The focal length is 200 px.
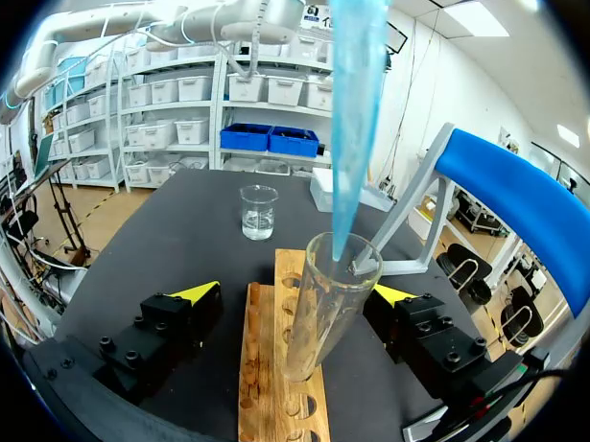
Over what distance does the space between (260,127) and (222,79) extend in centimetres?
73.3

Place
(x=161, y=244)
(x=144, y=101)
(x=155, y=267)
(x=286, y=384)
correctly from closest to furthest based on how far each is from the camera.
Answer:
(x=286, y=384) < (x=155, y=267) < (x=161, y=244) < (x=144, y=101)

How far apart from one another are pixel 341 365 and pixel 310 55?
1.854 m

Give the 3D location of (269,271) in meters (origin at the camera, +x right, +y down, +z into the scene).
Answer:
(-0.040, 0.080, 0.308)

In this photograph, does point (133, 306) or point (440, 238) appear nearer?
point (133, 306)

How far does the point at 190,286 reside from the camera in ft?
0.836

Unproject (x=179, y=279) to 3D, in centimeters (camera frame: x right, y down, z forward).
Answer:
(-17.1, 8.9, 25.9)

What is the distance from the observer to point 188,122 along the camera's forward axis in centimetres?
147.3

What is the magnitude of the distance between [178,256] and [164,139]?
1721 mm

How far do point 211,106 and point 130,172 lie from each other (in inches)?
46.15

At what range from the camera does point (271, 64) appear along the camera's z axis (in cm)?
144.1

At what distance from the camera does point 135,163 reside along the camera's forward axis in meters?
1.624

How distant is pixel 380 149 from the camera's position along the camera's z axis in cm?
220.4

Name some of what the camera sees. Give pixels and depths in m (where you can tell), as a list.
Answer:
- test tube (321, 308)
- wooden rack (260, 375): 0.160 m

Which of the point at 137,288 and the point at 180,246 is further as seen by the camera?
the point at 180,246

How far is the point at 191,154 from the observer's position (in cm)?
191.0

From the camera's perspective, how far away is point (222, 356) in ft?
0.599

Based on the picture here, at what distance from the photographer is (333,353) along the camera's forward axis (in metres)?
0.205
